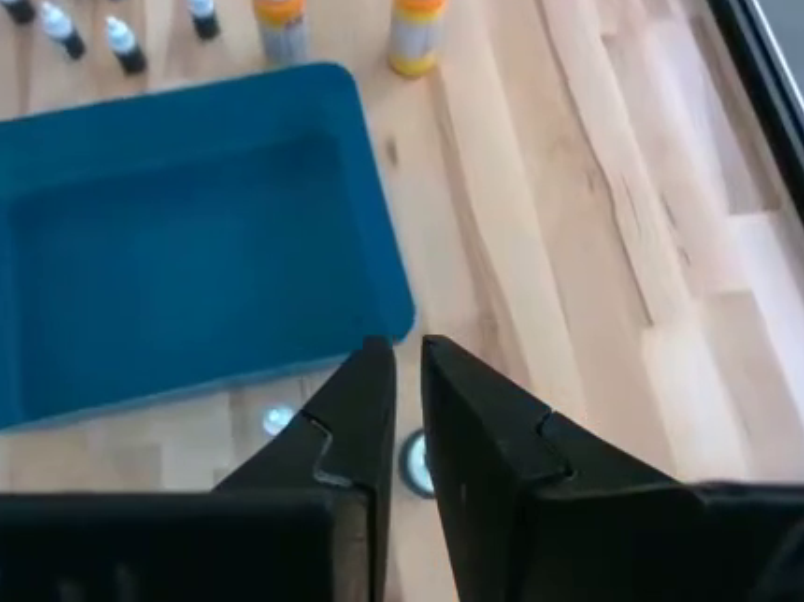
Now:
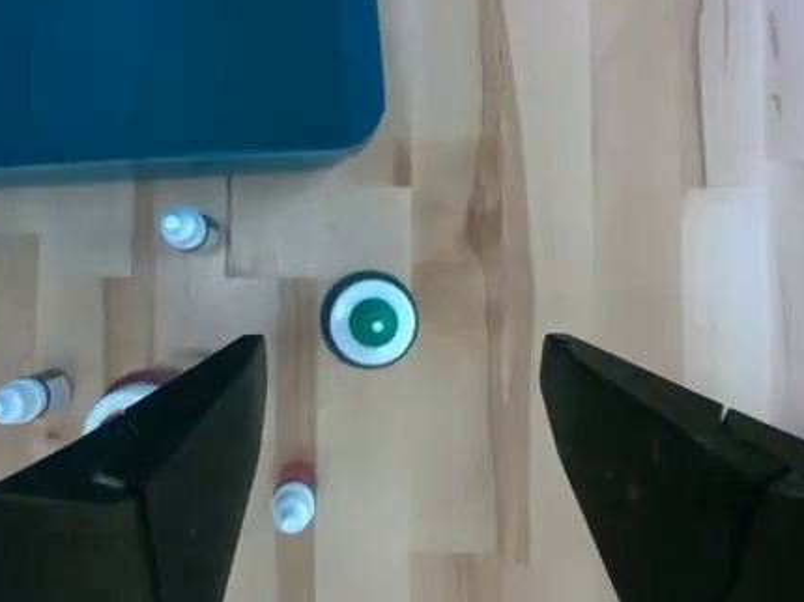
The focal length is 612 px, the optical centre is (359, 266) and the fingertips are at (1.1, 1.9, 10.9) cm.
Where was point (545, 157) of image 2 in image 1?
[529, 321]
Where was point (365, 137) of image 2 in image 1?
[405, 333]
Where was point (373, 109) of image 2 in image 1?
[408, 312]
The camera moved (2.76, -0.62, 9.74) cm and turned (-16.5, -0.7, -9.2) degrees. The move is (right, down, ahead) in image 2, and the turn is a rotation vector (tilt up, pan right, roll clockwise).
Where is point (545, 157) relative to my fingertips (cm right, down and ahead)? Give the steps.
Same point in image 1: (529, 321)
Lens distortion: small, but the shift is too small to rely on once the turn is undone
Depth by eye ~ 29.4 cm
Right of the camera = (x - centre x) * depth / focal length = (545 - 359) * 29.4 / 612 = 8.9 cm
Down from the camera = (y - centre y) * depth / focal length = (157 - 266) * 29.4 / 612 = -5.2 cm
From the fingertips = (right, down, depth) - fingertips = (8.9, -5.2, 29.4) - (1.1, 1.9, 10.9) = (7.8, -7.1, 18.5) cm
Between the fingers? no
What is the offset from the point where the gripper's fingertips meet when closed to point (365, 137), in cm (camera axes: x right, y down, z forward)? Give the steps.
Same point in image 1: (405, 333)
Lens distortion: small
Corrected for the turn = (405, 333) rotated by (16.5, 0.7, 9.2) degrees = (416, 163)
Parallax in x = 416 - 365 = 51 px
Pixels from centre = 416 - 359 = 57 px
Depth = (focal length * move right - pixels from centre * move ahead) / parallax = (612 * 2.76 - 57 * 9.74) / 51 = (1689.12 - 555.18) / 51 = 1133.94 / 51 = 22.2 cm
Right of the camera = (x - centre x) * depth / focal length = (365 - 359) * 22.2 / 612 = 0.2 cm
Down from the camera = (y - centre y) * depth / focal length = (137 - 266) * 22.2 / 612 = -4.7 cm
From the fingertips = (right, down, depth) - fingertips = (0.2, -4.7, 22.2) - (1.1, 1.9, 10.9) = (-0.9, -6.6, 11.3) cm
Between the fingers? no
